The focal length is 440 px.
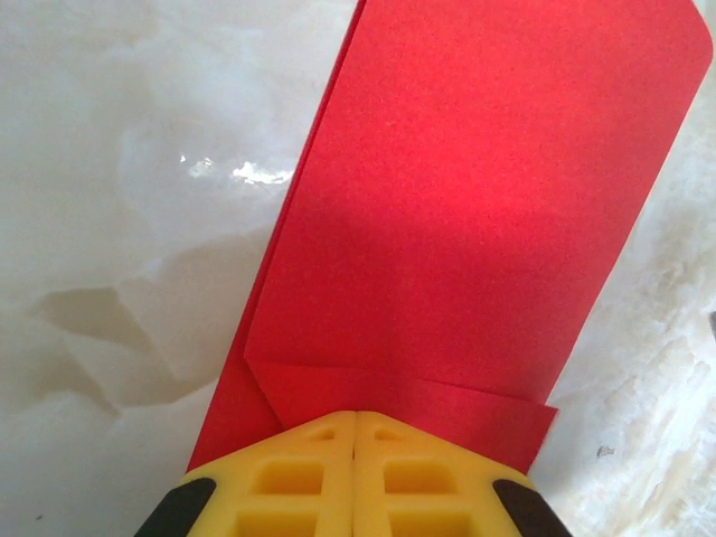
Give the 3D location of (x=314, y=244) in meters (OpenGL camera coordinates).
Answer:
(-0.006, 0.005, -0.075)

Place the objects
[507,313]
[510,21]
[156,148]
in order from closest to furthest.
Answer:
[156,148], [510,21], [507,313]

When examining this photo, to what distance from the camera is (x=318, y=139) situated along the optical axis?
70 mm

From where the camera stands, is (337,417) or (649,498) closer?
(337,417)

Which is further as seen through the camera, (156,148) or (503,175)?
(503,175)

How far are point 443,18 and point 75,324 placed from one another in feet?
0.25

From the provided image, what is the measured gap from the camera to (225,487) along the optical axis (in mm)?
62

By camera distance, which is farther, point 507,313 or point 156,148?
point 507,313

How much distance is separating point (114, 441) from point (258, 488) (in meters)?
0.02

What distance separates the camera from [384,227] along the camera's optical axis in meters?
0.08

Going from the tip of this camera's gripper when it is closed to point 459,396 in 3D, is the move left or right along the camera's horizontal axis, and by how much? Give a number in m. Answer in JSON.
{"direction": "right", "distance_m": 0.026}

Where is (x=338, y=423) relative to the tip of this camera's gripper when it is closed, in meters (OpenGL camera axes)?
(-0.003, 0.006, 0.010)

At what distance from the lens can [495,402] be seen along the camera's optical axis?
11.6 cm

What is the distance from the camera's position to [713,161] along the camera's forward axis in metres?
0.14

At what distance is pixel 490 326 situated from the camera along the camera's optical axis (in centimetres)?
10.7

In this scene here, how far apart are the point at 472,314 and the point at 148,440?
0.07 metres

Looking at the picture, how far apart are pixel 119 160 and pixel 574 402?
143 mm

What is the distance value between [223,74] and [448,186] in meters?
0.05

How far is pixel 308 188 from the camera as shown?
7.2cm

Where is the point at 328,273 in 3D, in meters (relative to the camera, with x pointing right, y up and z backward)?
(-0.004, 0.000, -0.079)

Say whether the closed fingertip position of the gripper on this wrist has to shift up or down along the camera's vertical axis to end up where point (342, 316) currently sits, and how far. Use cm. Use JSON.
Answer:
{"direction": "up", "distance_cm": 2.6}

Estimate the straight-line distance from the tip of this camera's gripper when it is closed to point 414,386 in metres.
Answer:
0.02

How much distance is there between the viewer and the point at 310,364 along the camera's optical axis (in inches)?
3.23

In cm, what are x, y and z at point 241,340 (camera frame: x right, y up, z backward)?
(-1.8, -1.1, -7.4)

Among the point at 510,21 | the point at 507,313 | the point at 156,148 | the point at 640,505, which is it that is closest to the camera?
the point at 156,148

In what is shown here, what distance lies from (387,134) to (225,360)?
0.155ft

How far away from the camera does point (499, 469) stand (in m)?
0.07
